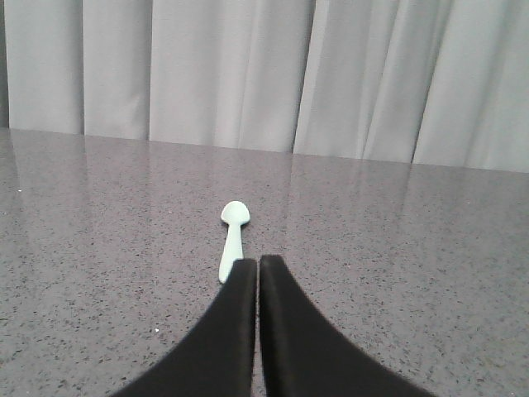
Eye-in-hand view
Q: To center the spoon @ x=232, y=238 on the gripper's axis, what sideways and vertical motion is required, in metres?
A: Left by 0.02 metres, down by 0.13 metres
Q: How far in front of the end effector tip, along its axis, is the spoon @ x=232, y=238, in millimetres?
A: 256 millimetres
